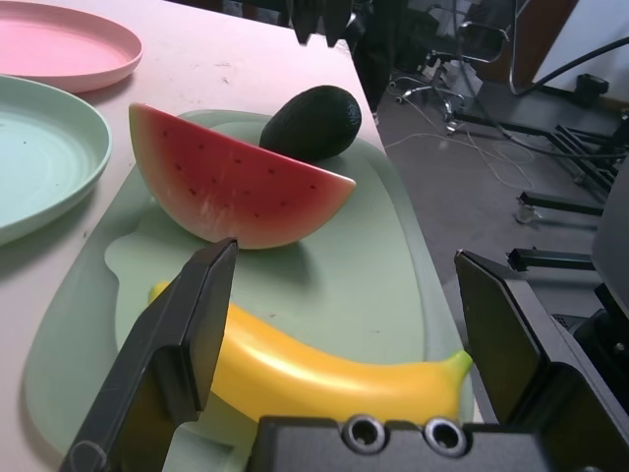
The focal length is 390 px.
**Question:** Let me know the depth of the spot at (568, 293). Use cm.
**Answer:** 157.9

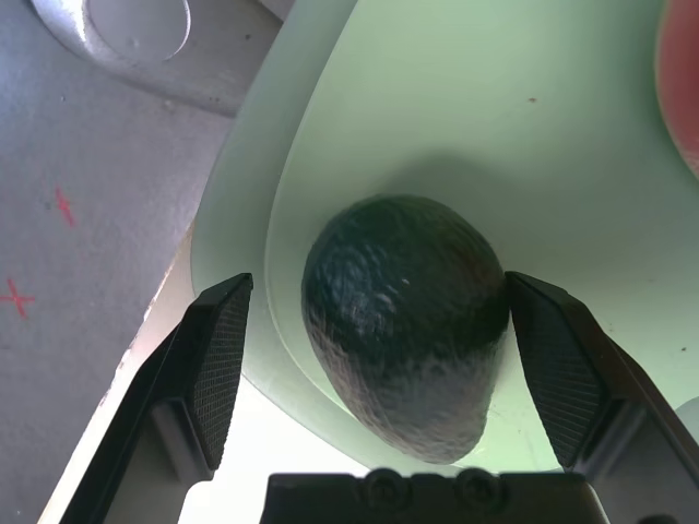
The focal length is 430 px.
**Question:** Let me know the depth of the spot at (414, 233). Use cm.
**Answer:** 10.9

